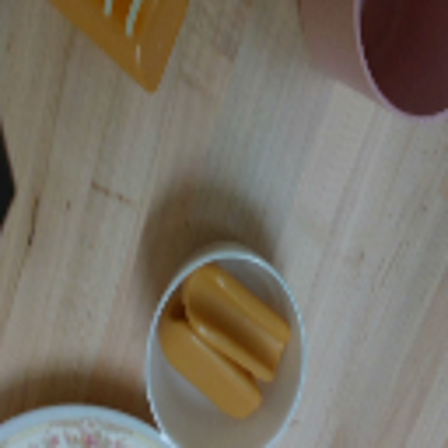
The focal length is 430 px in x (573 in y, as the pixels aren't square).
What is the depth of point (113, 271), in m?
0.316
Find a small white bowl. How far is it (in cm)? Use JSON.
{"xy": [183, 418], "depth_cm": 30.3}
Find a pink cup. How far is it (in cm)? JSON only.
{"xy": [393, 50], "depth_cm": 27.1}
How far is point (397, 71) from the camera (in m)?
0.255
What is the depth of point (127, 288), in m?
0.320
